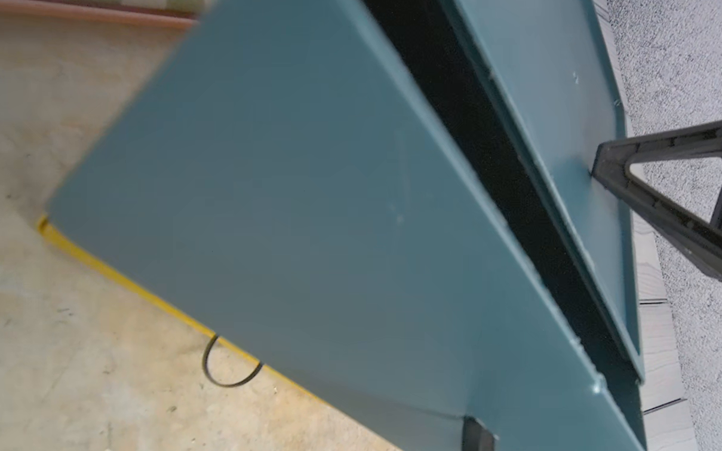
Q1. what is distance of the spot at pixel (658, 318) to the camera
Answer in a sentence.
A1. The camera is 19.0 in from the spot at pixel (658, 318).

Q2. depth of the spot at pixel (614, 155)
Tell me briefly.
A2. Around 6.4 in.

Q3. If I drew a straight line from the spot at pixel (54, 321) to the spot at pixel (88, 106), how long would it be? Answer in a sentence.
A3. They're about 4.2 in apart.

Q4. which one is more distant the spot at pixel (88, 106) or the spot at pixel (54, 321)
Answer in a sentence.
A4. The spot at pixel (88, 106) is deeper.

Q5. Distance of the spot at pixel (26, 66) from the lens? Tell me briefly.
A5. 9.8 in from the camera.

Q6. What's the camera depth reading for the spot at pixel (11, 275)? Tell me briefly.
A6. Close to 8.6 in.

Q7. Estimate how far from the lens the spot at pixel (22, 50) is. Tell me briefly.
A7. About 9.9 in from the camera.

